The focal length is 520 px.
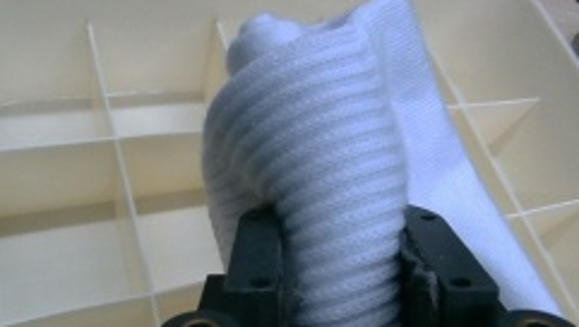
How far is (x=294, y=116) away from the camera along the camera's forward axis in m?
0.094

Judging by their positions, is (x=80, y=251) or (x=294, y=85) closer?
(x=294, y=85)

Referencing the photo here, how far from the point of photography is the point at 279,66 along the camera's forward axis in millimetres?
94

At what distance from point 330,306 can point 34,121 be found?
0.209m

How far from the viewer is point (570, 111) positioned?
27.9 centimetres

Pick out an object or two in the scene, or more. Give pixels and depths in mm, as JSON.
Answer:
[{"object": "rolled white ribbed cloth", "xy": [327, 183], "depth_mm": 93}]

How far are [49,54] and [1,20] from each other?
0.025 metres

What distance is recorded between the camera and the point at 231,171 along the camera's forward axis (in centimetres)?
10.5

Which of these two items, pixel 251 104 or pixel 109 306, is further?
pixel 109 306

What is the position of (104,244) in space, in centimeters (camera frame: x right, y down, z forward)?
(-8.1, 3.5, 22.6)

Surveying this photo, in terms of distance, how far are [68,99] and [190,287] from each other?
132mm

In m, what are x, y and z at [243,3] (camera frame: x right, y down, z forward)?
(-0.021, -0.074, 0.252)

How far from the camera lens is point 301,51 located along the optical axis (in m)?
0.095

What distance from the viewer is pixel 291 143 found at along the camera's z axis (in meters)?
0.094

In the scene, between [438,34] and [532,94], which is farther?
[438,34]

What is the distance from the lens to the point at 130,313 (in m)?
0.180

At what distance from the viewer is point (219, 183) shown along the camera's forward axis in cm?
11.1
